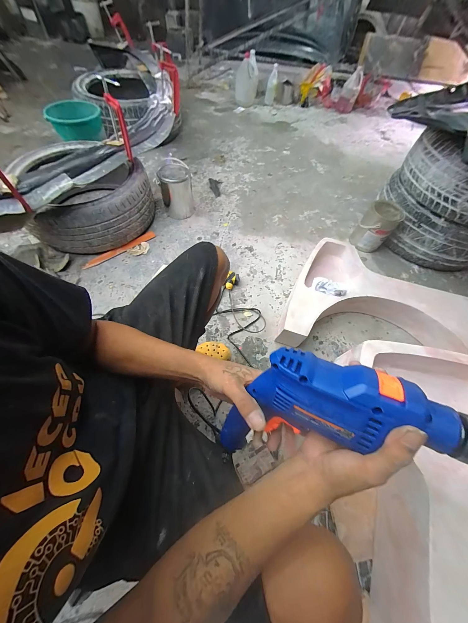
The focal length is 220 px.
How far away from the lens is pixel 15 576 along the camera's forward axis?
0.16 metres

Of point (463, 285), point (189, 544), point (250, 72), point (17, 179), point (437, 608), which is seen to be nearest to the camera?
point (189, 544)

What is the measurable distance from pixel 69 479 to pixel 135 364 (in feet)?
0.50

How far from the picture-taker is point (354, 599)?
23.9 cm

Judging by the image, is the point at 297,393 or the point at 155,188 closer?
the point at 297,393

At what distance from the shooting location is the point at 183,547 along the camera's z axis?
258 mm

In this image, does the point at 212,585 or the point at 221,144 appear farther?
the point at 221,144

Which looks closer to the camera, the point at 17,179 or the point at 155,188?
the point at 17,179

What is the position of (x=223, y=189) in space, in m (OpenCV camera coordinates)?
(-0.067, -0.791, 1.391)

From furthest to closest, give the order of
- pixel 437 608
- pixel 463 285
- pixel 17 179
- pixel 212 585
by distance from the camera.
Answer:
pixel 463 285 → pixel 17 179 → pixel 437 608 → pixel 212 585

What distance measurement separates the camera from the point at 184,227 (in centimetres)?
117.8

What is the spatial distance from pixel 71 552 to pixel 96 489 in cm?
5.2

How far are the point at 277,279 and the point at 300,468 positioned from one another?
884 millimetres

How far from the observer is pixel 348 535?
1.373 ft

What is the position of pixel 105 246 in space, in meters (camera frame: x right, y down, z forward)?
(-0.602, -0.303, 1.005)

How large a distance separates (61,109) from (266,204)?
1.28 m

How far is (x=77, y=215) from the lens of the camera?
866 mm

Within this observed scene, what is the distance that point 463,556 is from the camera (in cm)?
32.6

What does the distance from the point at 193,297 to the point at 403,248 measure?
1249 millimetres

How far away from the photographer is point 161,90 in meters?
1.34

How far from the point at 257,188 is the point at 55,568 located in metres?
1.63

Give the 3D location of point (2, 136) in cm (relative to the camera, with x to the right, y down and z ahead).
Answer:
(-161.8, -122.6, 150.4)

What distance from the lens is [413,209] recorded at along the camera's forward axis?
3.420ft
